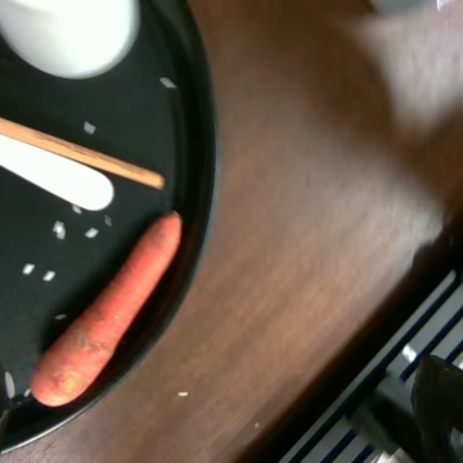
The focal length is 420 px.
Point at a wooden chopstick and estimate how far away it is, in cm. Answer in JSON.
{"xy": [126, 171], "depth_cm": 23.9}
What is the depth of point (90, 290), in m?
0.253
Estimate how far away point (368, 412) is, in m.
0.280
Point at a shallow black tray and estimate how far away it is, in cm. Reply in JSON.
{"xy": [154, 121], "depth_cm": 24.6}
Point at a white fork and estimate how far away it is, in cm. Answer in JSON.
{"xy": [57, 174], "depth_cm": 23.3}
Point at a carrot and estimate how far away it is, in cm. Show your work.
Location: (77, 355)
Edges: (40, 402), (180, 233)
Span in the image = √((180 - 40)² + (402 - 233)²) = 219 px
Physical span ≈ 12.2 cm
Depth = focal length × physical span / span in the image = 420 × 12.2 / 219 = 23.4 cm
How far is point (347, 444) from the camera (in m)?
0.288
